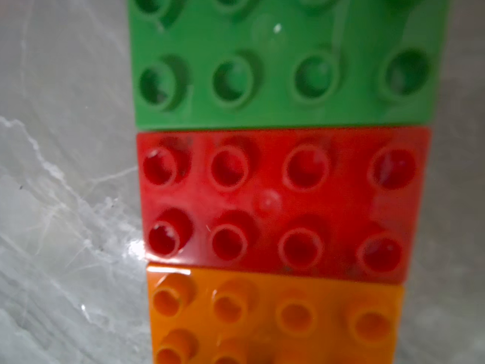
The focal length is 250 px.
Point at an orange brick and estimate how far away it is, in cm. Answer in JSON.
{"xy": [271, 335], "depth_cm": 6.5}
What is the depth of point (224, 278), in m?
0.064
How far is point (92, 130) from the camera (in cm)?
10.5
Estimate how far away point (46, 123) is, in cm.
10.9
